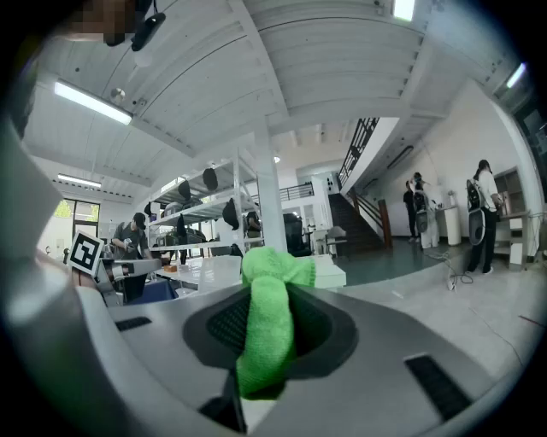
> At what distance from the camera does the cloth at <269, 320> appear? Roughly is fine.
0.07 m.
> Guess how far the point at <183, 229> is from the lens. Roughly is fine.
1.27 m.
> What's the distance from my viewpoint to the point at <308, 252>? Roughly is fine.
1.81 m.
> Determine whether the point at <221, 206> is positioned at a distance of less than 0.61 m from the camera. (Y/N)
N.
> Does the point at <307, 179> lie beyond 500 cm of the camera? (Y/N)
Y.
